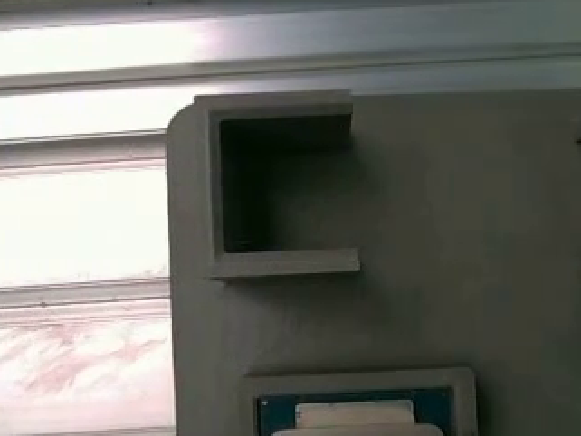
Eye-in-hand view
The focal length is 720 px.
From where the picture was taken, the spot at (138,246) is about 196 millimetres away.
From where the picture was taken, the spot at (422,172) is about 188 millimetres away.
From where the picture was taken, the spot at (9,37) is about 204 millimetres away.
